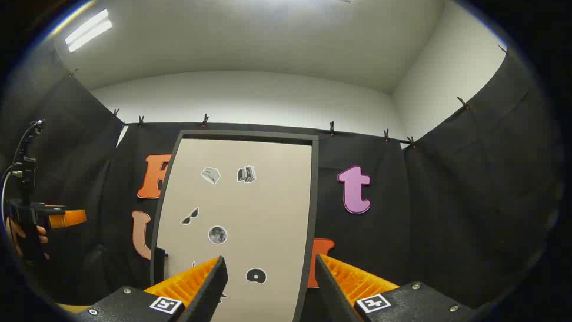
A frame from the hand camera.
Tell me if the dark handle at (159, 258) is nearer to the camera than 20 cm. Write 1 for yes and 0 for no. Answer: 0
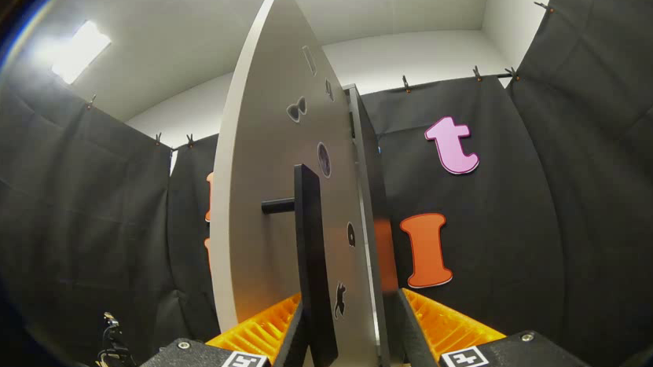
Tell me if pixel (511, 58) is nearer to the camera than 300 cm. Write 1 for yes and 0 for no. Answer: 1
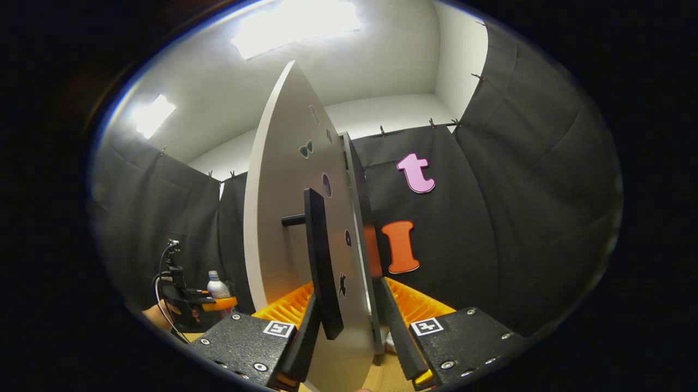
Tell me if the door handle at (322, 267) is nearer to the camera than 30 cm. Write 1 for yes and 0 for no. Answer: 1
